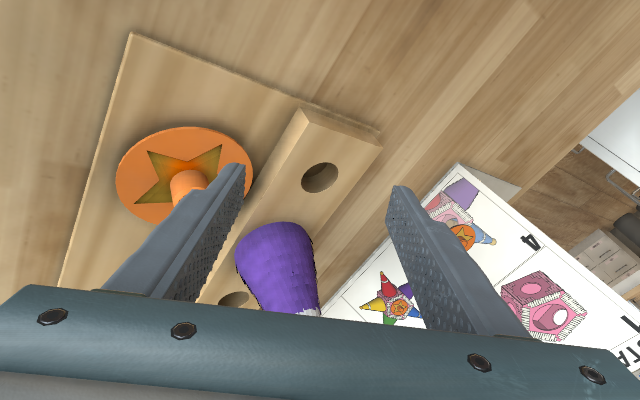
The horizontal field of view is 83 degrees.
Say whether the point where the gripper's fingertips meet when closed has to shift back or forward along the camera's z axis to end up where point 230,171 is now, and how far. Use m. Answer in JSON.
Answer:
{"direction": "back", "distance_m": 0.024}

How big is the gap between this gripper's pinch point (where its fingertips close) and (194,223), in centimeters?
9.1

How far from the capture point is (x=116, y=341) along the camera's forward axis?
6.4 cm

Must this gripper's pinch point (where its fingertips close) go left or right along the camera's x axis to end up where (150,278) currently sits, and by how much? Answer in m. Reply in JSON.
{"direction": "left", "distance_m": 0.044}

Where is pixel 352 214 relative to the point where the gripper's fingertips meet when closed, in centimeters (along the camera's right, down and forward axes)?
(4.2, 2.2, 24.6)

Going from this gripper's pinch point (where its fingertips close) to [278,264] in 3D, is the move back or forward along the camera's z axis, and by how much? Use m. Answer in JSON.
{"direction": "forward", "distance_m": 0.126}

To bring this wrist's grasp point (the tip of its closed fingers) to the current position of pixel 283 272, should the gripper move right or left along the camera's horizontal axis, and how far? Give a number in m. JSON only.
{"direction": "left", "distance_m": 0.032}

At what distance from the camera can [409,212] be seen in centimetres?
17.1

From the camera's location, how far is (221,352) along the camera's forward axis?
0.215 feet

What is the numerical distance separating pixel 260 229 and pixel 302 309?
0.09 meters

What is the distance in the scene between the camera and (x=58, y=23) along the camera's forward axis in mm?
208

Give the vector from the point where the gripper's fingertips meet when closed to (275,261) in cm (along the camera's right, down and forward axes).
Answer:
(-4.0, 6.1, 12.8)

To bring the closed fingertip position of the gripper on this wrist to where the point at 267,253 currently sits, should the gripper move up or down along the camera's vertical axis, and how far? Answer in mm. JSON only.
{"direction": "down", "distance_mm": 54}

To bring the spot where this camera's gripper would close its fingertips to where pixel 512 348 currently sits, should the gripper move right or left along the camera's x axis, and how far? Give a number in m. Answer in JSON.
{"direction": "right", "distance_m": 0.043}

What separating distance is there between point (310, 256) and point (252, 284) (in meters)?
0.06

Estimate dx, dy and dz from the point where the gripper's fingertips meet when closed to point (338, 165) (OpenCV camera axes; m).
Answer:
(0.019, -0.029, 0.129)

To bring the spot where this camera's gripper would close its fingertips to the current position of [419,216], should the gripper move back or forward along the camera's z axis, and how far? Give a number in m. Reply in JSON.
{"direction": "back", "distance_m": 0.042}

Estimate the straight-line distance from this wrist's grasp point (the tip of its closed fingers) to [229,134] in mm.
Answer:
126

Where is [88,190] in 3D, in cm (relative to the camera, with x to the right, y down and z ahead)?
(-18.2, -0.7, 28.5)

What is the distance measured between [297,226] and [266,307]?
85mm
